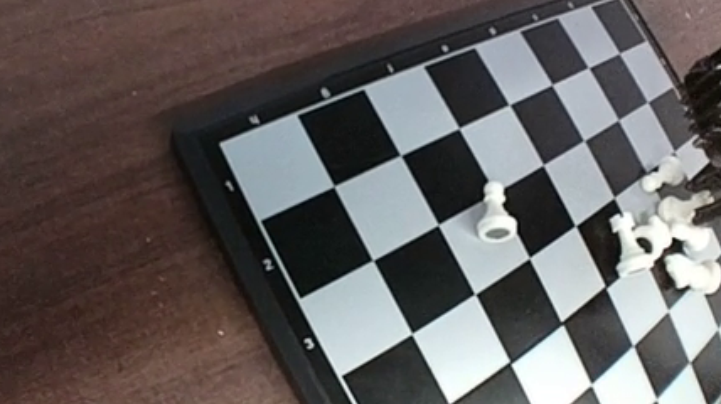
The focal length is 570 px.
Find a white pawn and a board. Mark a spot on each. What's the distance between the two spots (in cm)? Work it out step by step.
White pawn: pixel (496, 226), depth ≈ 21.5 cm
Board: pixel (420, 339), depth ≈ 20.6 cm
Gap in the image plane ≈ 5.2 cm
Depth gap = 21.5 - 20.6 = 0.9 cm
Distance = sqrt(gap in the image plane^2 + depth gap^2) = sqrt(5.2^2 + 0.9^2) = 5.3 cm
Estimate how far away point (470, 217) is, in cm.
22.8
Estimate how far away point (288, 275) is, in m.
0.20
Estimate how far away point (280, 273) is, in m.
0.20
